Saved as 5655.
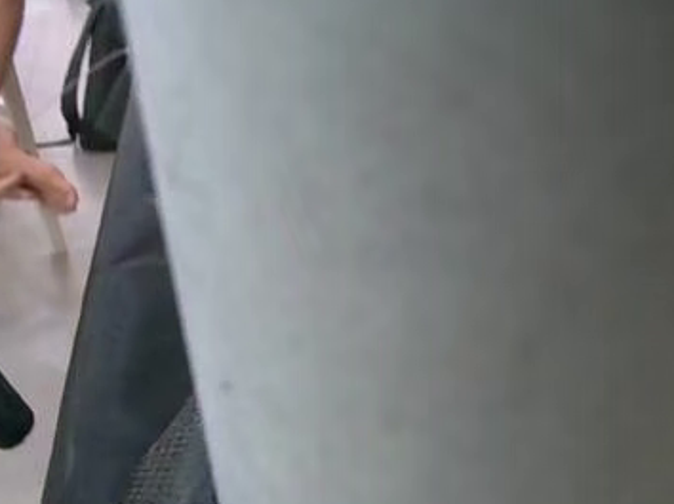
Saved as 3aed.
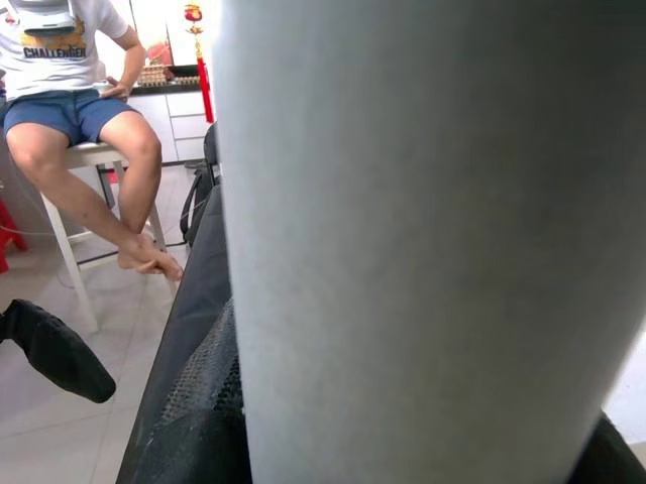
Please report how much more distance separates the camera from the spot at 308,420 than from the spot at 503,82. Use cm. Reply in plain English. How much farther the spot at 308,420 is than the spot at 503,82 from the camera: 2.2 centimeters.
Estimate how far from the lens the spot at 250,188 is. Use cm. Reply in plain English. The spot at 250,188 has a depth from the camera of 4.9 centimeters.
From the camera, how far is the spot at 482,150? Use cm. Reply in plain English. From the viewpoint of this photo, the spot at 482,150 is 4.1 centimeters away.
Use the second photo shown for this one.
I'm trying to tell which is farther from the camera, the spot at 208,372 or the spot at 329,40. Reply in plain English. Comparing the spot at 208,372 with the spot at 329,40, the object at greater depth is the spot at 208,372.
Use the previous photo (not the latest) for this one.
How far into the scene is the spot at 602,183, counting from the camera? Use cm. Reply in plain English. The depth of the spot at 602,183 is 4.0 centimeters.
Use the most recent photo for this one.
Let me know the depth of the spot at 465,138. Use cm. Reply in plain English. From where the picture was taken, the spot at 465,138 is about 4.1 centimeters away.
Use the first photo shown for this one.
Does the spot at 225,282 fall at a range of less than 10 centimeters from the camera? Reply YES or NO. YES
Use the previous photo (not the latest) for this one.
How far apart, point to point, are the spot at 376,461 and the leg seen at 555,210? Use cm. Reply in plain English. The Euclidean distance from the spot at 376,461 to the leg seen at 555,210 measures 2.1 centimeters.
